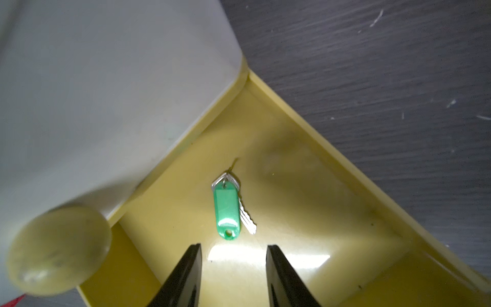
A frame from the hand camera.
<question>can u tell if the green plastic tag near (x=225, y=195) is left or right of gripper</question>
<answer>left</answer>
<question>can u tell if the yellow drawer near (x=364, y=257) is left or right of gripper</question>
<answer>right</answer>
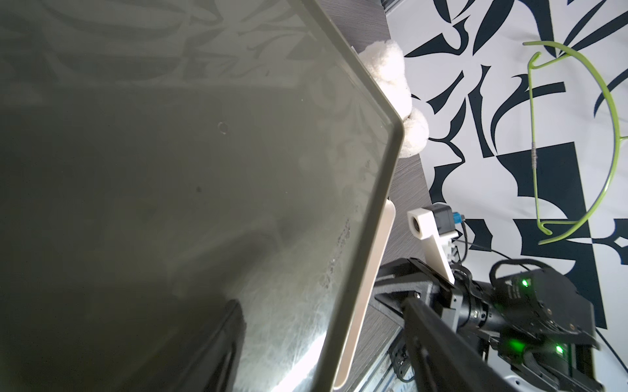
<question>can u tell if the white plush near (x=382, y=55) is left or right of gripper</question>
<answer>right</answer>
